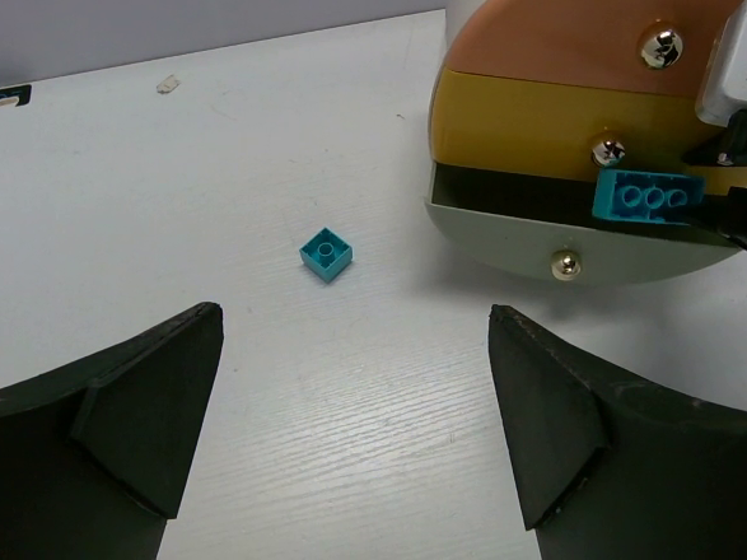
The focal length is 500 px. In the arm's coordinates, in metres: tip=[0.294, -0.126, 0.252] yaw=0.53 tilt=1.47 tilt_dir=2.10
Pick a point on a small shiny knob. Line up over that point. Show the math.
Small shiny knob: pixel (662, 43)
Where the gripper would land: (361, 472)
Gap right in the image ≈ 0.153 m
Gap up in the image ≈ 0.165 m
Image right, in the arm's axes = (cos(yaw), sin(yaw)) = (cos(0.53), sin(0.53)) = (0.863, 0.506)
Image up, in the arm's axes = (-sin(yaw), cos(yaw)) = (-0.506, 0.863)
Move = gap right * image right + gap up * image up = 0.153 * (0.863, 0.506) + 0.165 * (-0.506, 0.863) = (0.049, 0.220) m
Goal = tip + move = (0.294, -0.126) + (0.049, 0.220) = (0.343, 0.094) m
Length of the move = sqrt(0.049^2 + 0.220^2) = 0.225 m
Lined up before moving (within 0.02 m)? 0.225 >= 0.02, so no
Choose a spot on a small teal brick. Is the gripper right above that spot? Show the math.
Small teal brick: pixel (327, 255)
Where the gripper would land: (361, 472)
Gap right in the image ≈ -0.031 m
Gap up in the image ≈ 0.164 m
Image right, in the arm's axes = (cos(yaw), sin(yaw)) = (cos(0.53), sin(0.53)) = (0.863, 0.506)
Image up, in the arm's axes = (-sin(yaw), cos(yaw)) = (-0.506, 0.863)
Move = gap right * image right + gap up * image up = -0.031 * (0.863, 0.506) + 0.164 * (-0.506, 0.863) = (-0.110, 0.126) m
Goal = tip + move = (0.294, -0.126) + (-0.110, 0.126) = (0.184, 0.000) m
Length of the move = sqrt((-0.110)^2 + 0.126^2) = 0.167 m
Lined up (within 0.02 m)? 0.167 >= 0.02, so no
